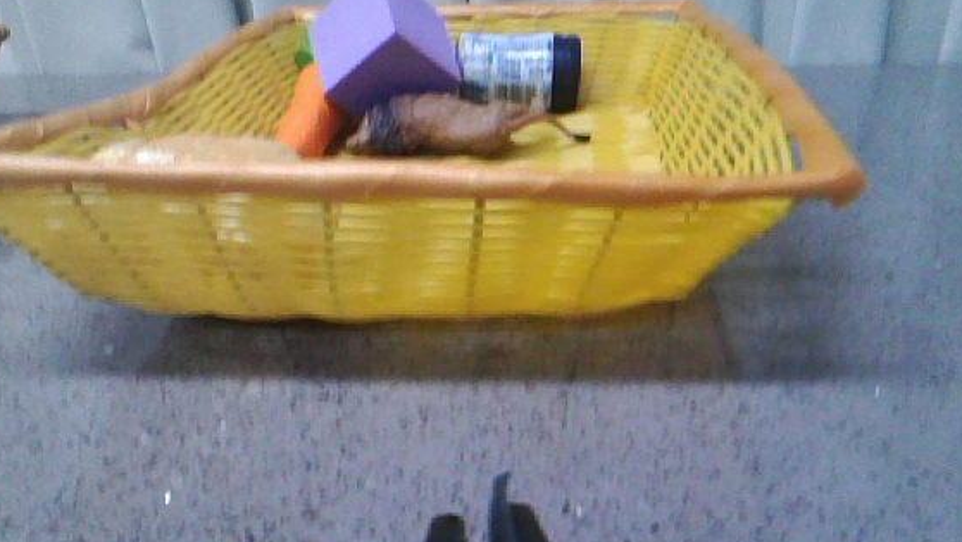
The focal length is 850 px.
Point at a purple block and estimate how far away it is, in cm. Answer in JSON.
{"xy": [383, 44], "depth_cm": 45.8}
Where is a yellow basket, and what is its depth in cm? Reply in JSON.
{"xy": [561, 226], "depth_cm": 25.1}
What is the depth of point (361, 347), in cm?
31.2
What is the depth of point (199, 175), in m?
0.245
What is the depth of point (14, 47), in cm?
77.4
